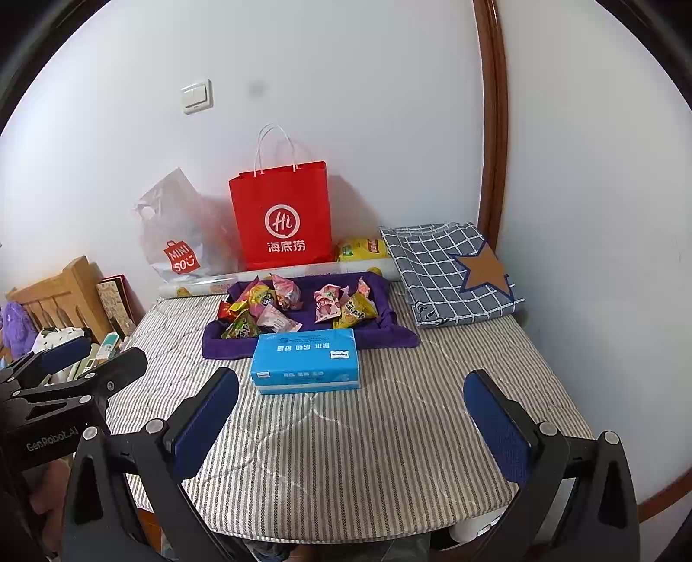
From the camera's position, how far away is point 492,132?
1.839 feet

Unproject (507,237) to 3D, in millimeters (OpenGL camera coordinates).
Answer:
(452, 163, -665)

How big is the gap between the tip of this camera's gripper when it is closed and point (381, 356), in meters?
0.326

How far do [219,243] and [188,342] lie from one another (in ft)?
0.875

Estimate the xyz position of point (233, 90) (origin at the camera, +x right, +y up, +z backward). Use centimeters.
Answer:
(-30.3, 52.4, -48.4)

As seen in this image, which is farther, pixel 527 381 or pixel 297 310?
pixel 297 310

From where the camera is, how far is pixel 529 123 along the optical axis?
44.4 cm

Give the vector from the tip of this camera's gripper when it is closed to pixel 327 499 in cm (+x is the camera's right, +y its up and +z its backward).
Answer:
(-3.0, -20.6, -11.6)

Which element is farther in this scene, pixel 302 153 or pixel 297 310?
pixel 302 153

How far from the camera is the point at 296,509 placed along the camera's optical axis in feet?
0.758

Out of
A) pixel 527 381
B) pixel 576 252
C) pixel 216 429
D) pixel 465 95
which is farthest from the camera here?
pixel 465 95

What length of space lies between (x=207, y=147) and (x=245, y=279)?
0.385 m

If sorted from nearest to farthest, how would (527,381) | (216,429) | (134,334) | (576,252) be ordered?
(216,429)
(527,381)
(576,252)
(134,334)

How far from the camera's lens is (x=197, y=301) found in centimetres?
60.3

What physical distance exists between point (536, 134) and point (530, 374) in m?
0.540

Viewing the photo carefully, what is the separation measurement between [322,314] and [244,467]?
0.310 metres

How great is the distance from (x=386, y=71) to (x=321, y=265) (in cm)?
53.6

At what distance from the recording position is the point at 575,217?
0.388 meters

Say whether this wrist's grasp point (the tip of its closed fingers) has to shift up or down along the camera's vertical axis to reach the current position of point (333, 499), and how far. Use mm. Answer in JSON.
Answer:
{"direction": "down", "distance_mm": 207}

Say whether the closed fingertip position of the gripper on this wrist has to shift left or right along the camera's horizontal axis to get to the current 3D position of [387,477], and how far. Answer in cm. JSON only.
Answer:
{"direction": "right", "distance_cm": 4.3}

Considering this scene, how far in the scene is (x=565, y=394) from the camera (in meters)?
0.325

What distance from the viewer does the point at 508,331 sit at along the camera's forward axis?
47.3 cm

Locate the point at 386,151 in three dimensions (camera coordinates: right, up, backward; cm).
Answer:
(9.2, 37.2, -62.4)

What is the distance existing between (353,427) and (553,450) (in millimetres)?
317

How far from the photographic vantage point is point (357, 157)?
62.9 centimetres

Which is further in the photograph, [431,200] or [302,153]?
[431,200]

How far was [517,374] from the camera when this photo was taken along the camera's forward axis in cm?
37.8
